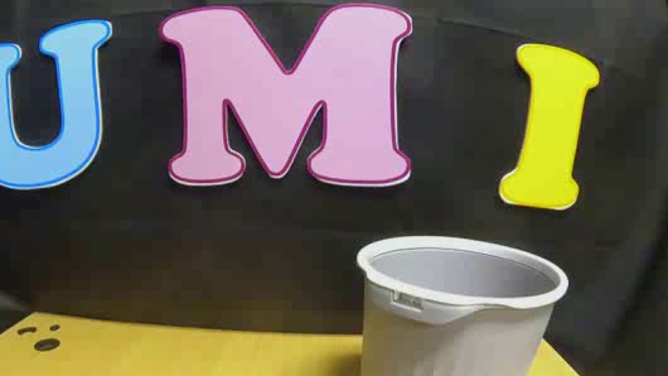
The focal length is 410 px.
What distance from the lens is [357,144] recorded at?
58.4 cm

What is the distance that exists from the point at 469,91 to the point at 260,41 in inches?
12.33

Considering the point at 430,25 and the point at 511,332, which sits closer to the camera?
the point at 511,332

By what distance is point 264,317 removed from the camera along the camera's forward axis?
26.16 inches

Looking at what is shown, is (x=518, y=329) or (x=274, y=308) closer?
(x=518, y=329)

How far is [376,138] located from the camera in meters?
0.58

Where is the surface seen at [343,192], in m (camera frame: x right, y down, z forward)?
(0.015, 0.007, 0.609)

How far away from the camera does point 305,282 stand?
646 millimetres

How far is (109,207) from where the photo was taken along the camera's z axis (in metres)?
0.59

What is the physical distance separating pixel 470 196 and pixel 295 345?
0.41m

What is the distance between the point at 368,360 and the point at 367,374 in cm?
2.0

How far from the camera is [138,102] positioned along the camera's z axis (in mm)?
564

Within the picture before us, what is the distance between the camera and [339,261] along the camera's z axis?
64.0cm

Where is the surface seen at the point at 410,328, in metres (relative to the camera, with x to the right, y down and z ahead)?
(0.070, 0.133, 0.325)

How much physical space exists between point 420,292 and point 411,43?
16.44 inches

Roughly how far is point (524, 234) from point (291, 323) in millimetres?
445

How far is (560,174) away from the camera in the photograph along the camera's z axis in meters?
0.60

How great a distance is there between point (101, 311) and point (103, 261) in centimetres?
12.9

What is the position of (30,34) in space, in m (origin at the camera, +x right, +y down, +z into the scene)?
(-0.466, -0.323, 0.484)

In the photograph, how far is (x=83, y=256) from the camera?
0.61 meters
